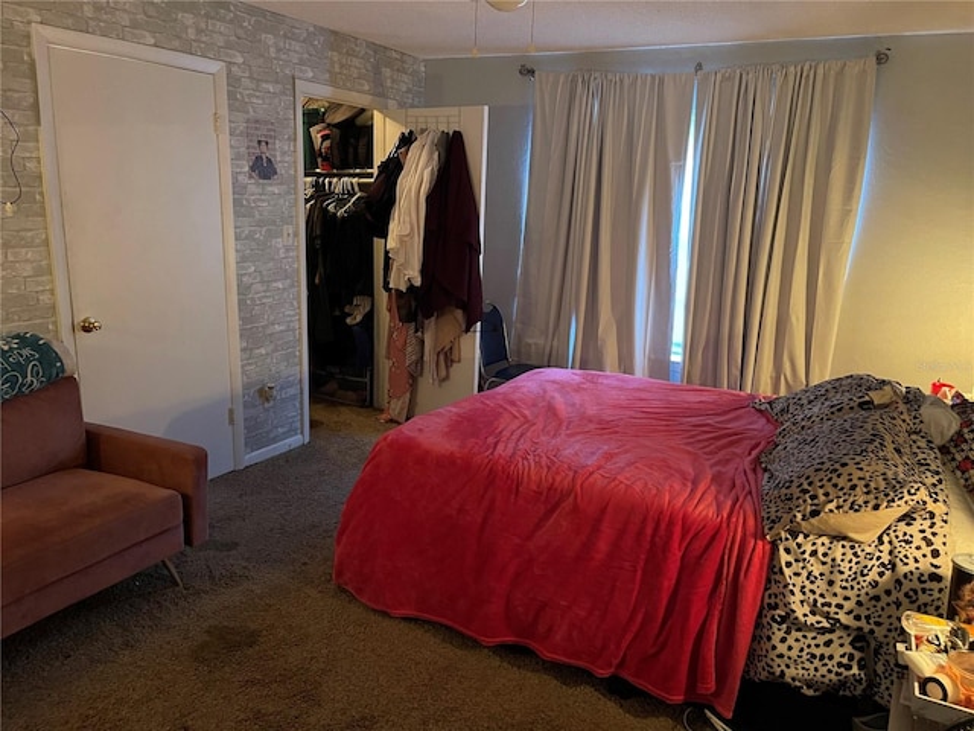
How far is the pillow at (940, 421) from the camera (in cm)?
227.3
